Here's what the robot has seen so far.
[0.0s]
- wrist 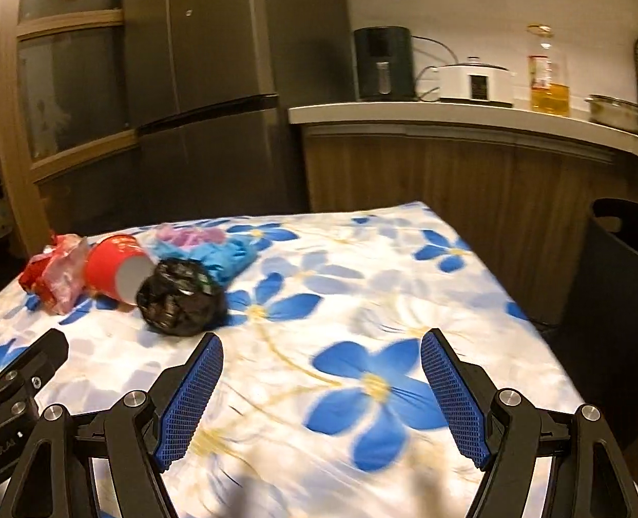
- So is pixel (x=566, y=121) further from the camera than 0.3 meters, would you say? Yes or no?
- Yes.
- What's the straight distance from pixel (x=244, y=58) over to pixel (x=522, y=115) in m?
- Around 0.738 meters.
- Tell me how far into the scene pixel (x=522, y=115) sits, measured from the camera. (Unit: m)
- Around 0.576 meters.
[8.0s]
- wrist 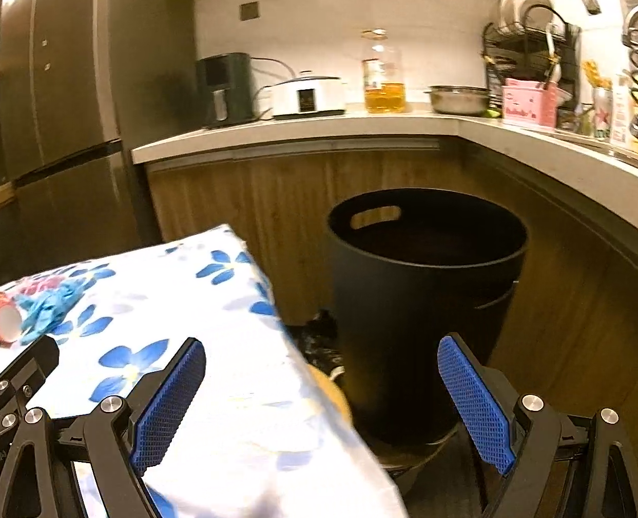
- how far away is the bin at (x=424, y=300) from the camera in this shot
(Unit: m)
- Around 0.243 meters.
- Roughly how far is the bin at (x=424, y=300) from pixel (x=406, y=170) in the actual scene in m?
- Around 0.660 meters.
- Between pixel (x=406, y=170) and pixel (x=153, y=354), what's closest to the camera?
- Pixel (x=153, y=354).
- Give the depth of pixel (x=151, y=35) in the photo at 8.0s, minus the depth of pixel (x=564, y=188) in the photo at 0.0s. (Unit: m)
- 0.194 meters.
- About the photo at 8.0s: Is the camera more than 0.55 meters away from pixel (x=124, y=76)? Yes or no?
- Yes.
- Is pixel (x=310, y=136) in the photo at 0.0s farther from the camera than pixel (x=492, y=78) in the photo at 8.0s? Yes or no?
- No.
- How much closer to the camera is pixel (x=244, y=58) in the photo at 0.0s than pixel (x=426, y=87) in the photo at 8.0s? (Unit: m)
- 0.448 meters.
